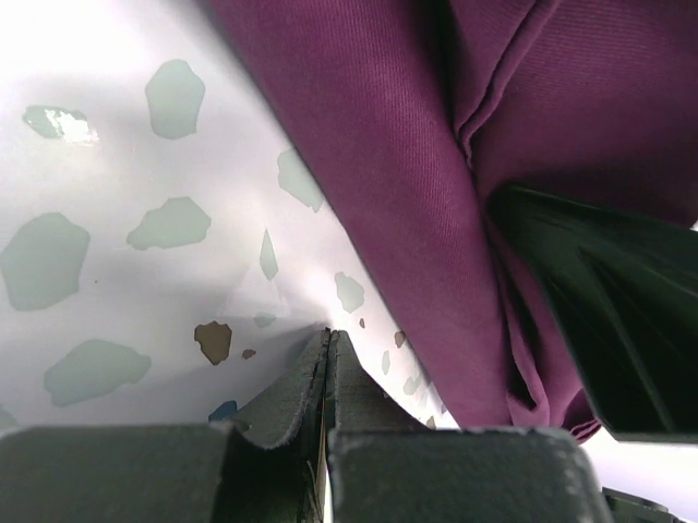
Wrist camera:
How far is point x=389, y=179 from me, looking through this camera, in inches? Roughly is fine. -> 5 in.
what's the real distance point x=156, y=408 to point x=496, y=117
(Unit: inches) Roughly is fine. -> 4 in.
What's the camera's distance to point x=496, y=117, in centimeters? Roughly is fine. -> 11 cm.
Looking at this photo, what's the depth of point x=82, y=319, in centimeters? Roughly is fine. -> 9 cm.
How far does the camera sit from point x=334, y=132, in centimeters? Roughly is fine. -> 11 cm.
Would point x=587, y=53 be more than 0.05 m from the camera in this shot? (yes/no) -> Yes.
